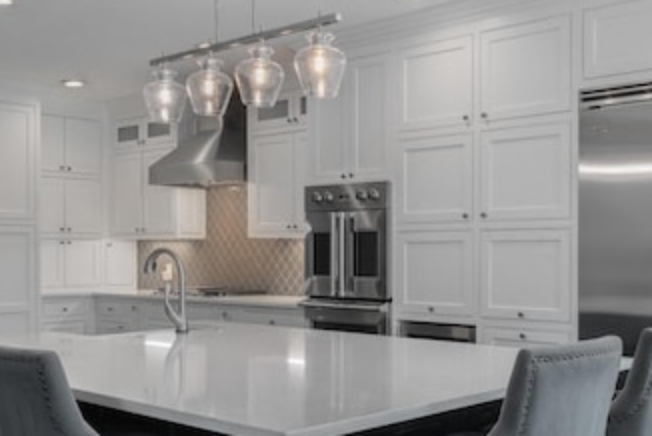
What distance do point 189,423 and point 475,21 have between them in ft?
10.6

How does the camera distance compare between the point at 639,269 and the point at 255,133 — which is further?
the point at 255,133

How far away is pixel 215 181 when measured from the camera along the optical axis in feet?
20.3

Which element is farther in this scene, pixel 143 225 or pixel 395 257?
pixel 143 225

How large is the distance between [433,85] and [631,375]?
9.17 ft

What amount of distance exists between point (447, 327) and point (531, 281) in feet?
1.95

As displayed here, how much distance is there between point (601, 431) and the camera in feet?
6.40

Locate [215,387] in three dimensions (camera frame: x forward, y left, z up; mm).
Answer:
(2211, 276, -425)

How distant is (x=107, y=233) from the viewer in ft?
25.0

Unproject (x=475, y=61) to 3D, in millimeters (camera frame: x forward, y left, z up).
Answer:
(4561, -777, 813)

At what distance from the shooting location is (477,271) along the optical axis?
4502 millimetres

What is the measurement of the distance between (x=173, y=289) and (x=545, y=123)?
3396mm

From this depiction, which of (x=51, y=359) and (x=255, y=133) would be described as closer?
(x=51, y=359)

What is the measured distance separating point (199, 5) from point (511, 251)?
2.06 metres

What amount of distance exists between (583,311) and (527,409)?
96.9 inches

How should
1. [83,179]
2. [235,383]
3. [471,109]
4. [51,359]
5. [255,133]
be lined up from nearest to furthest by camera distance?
[51,359]
[235,383]
[471,109]
[255,133]
[83,179]

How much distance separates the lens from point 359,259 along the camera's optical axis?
16.8 ft

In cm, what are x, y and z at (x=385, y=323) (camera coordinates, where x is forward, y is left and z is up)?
(493, -34, -59)

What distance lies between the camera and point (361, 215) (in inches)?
201

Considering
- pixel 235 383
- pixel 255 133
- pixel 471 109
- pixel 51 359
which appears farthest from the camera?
pixel 255 133

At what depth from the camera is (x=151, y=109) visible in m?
3.45

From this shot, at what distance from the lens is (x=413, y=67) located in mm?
4879

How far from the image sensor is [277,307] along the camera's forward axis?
5.63 m
